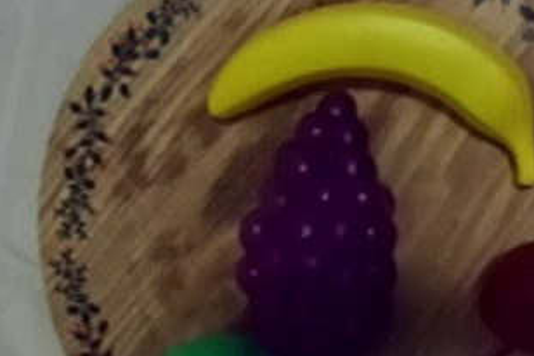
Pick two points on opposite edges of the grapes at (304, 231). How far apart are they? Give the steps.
Physical span ~ 6.6 cm
Edges: (240, 231), (396, 231)
Span in the image = 396 - 240 = 156 px
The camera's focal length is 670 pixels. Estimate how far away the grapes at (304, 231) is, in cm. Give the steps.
Distance = focal length * physical span / span in the image = 670 * 6.6 / 156 = 28.3 cm
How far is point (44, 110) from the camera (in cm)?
35.7
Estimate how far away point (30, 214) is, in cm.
36.4
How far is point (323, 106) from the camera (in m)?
0.298
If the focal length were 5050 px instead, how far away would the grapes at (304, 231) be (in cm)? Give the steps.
Distance = focal length * physical span / span in the image = 5050 * 6.6 / 156 = 213.7 cm
